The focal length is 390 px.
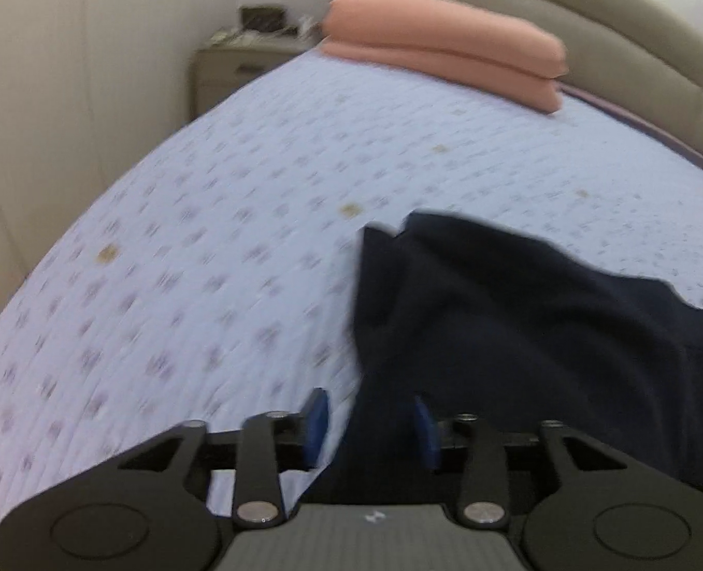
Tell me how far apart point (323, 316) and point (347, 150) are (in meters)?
0.264

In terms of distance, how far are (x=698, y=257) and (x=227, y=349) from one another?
73.5 centimetres

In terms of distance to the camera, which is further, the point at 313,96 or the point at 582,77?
the point at 582,77

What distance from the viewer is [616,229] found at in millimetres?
457

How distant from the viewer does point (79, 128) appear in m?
0.865

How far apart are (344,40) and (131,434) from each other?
95.1 centimetres

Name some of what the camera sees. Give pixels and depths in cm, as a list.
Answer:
- beige padded headboard (605, 17): 97.5 cm
- lilac flowered bedspread (191, 250): 29.3 cm
- bedside table (238, 63): 127.5 cm
- dark navy garment (528, 312): 23.0 cm

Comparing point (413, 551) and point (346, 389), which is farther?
point (346, 389)

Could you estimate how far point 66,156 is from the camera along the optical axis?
856 mm

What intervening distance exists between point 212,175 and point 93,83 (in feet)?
3.038

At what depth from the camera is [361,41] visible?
81.7 centimetres

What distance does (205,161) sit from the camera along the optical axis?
0.395 m

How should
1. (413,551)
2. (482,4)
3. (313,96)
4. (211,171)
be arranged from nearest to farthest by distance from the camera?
(413,551) < (211,171) < (313,96) < (482,4)

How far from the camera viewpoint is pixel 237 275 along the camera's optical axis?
0.924 feet

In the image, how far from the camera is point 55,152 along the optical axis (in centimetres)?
80.0

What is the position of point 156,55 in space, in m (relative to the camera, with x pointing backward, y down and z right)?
(-1.077, -0.827, -0.706)

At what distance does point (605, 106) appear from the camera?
113.3cm

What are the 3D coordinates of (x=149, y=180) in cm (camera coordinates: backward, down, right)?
(-35.8, -11.2, -21.3)
